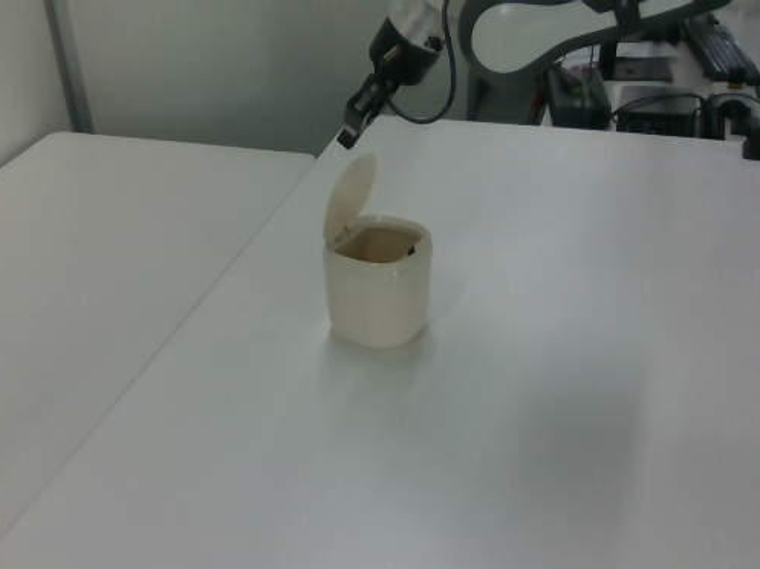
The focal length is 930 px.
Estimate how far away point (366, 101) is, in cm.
109.2
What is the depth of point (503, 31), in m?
0.895
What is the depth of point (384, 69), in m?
1.072
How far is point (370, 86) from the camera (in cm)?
109.3
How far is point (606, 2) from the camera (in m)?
0.860
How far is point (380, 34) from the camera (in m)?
1.067
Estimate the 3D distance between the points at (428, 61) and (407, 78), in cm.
3.0
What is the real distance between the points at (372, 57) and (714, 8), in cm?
37.5
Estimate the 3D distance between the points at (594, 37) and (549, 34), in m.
0.041
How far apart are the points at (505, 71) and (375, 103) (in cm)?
22.5
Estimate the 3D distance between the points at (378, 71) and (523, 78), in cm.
20.5
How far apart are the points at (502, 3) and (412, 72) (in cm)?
19.1
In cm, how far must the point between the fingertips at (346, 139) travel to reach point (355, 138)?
2.1
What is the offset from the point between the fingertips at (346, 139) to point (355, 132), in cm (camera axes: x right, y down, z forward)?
1.0, -0.2, -3.0
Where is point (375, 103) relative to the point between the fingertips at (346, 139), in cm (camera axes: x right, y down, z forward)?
3.0, -2.4, -8.3
